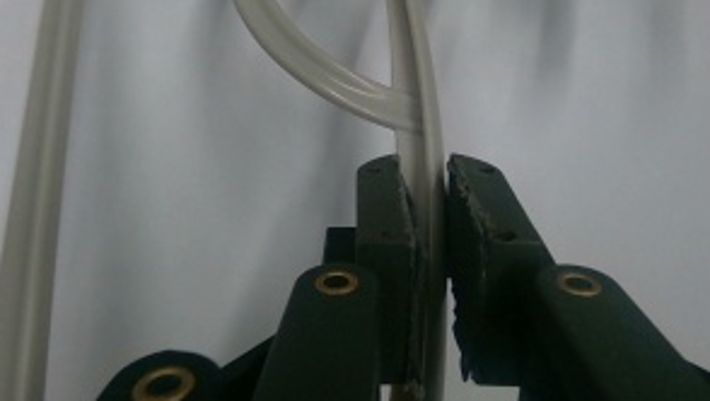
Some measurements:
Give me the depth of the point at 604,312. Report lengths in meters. Depth: 0.06 meters.
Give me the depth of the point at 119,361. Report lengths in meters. Depth: 0.13 meters.
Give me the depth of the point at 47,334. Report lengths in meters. Depth: 0.12 meters.
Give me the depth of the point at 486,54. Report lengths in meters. Depth: 0.18 meters.
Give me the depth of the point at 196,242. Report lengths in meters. Depth: 0.15 meters.
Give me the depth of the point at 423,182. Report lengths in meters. Depth: 0.10 meters.
